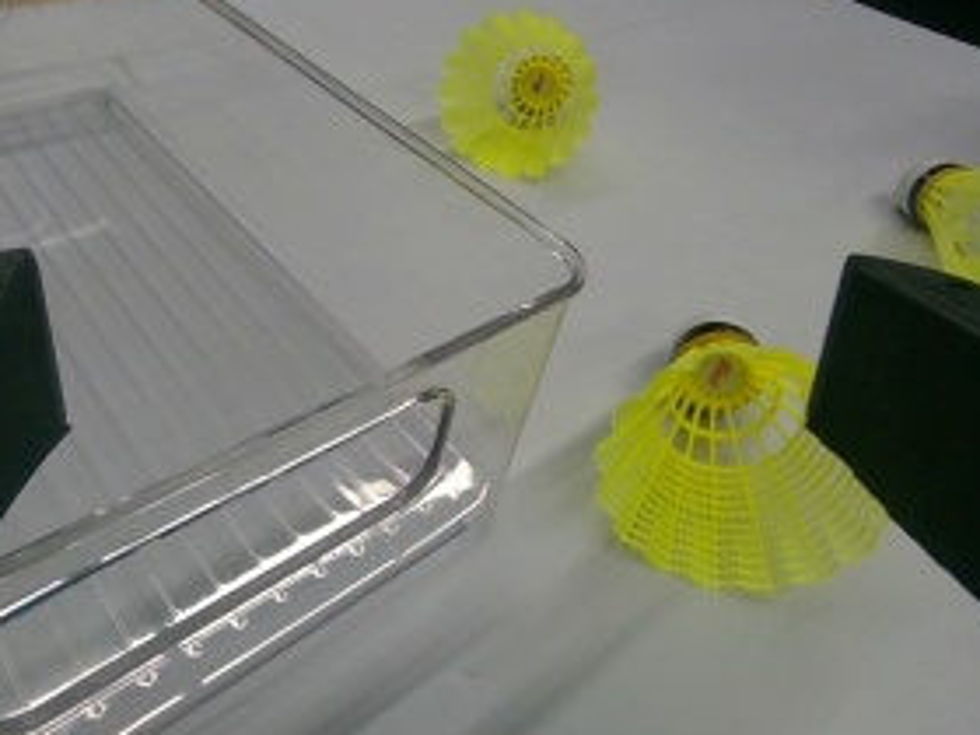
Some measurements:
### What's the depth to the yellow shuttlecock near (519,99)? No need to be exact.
12 inches

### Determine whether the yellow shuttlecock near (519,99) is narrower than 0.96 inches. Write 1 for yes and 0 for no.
0

